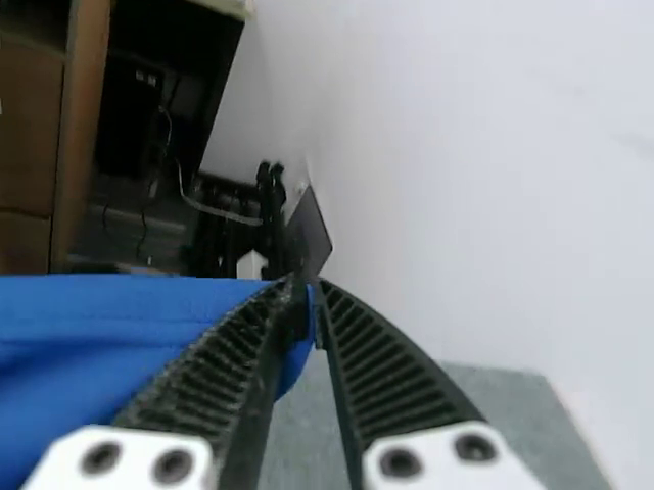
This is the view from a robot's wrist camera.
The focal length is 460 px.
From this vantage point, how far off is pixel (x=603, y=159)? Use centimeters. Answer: Somewhere near 48.4 cm.
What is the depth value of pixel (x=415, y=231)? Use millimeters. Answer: 783 mm or so.
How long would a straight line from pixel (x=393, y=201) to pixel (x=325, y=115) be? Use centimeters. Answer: Approximately 46.1 cm.
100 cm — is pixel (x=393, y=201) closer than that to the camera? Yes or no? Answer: yes
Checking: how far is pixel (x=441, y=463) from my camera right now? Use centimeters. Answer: Estimated at 7.3 cm.
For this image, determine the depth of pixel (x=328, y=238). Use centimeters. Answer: Maybe 108.7 cm.
